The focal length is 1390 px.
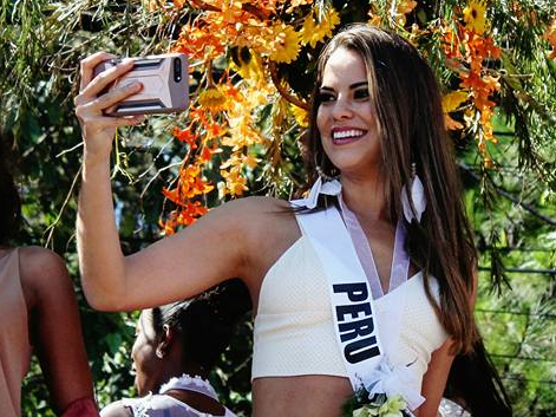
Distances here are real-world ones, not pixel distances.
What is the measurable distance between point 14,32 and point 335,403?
5.10 feet

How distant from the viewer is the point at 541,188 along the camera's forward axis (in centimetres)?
553

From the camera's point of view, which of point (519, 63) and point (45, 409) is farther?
point (45, 409)

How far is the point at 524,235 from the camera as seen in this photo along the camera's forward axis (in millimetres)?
7085

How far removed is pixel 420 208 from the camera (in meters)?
2.79

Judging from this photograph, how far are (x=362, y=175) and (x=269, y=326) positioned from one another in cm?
40

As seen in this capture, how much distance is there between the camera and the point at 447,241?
2783mm

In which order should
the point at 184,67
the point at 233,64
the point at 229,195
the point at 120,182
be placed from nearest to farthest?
the point at 184,67 < the point at 233,64 < the point at 229,195 < the point at 120,182

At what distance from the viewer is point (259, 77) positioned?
3.56 meters

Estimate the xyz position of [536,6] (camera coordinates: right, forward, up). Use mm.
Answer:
(666, 3540, 520)

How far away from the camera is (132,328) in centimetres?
653

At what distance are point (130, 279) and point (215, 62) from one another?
6.43ft

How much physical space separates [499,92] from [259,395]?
1.41m

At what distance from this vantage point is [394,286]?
271cm

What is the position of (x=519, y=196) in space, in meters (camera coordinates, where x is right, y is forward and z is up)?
(1.10, 6.26, 0.05)

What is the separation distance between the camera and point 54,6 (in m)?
4.00

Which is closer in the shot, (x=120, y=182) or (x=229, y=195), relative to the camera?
(x=229, y=195)

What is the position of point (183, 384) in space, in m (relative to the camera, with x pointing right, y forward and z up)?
(-0.23, 3.44, -0.43)

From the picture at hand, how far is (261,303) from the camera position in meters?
2.67

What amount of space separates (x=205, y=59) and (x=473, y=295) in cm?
104

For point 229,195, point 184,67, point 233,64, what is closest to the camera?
point 184,67

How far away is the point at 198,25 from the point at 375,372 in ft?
4.35
